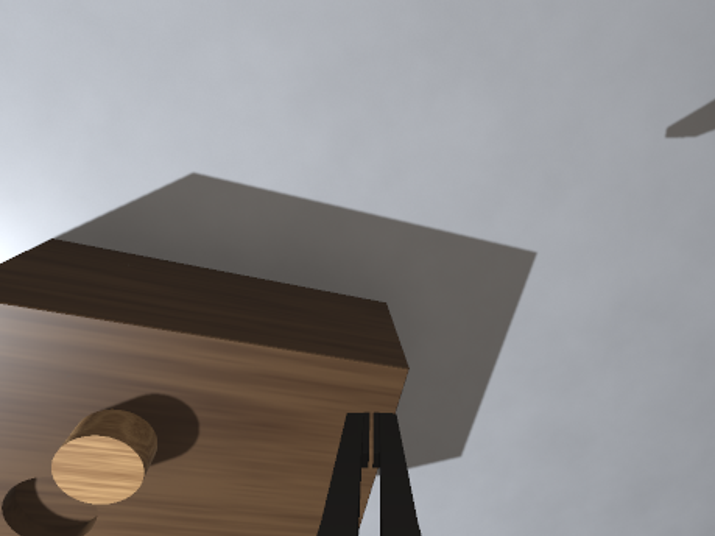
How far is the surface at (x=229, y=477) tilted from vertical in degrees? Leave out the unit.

90

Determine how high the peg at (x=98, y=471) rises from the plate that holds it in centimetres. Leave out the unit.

1.7

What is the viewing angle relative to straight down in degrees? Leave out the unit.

20

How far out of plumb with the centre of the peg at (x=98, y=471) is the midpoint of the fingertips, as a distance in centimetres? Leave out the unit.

11.8

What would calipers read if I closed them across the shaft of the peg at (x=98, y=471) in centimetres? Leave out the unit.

3.4

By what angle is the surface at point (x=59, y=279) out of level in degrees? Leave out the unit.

90

